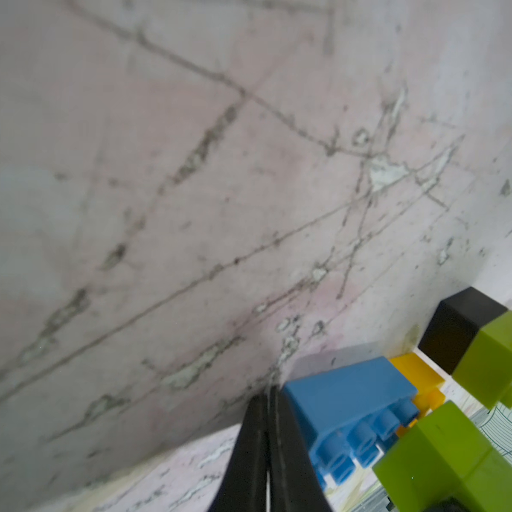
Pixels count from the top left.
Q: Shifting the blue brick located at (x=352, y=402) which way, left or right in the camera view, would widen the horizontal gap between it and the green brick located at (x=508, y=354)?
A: left
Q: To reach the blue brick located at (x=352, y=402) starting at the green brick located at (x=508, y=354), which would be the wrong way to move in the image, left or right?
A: right
